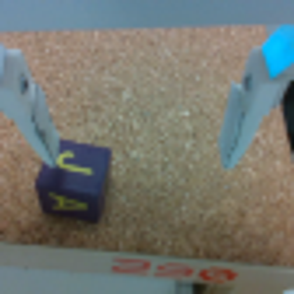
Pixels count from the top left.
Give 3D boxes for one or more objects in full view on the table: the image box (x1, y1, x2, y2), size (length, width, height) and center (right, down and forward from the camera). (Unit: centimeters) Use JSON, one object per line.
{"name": "purple letter cube", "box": [35, 140, 112, 220], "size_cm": [3.7, 3.3, 3.4], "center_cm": [-4.2, 2.2, 22.0]}

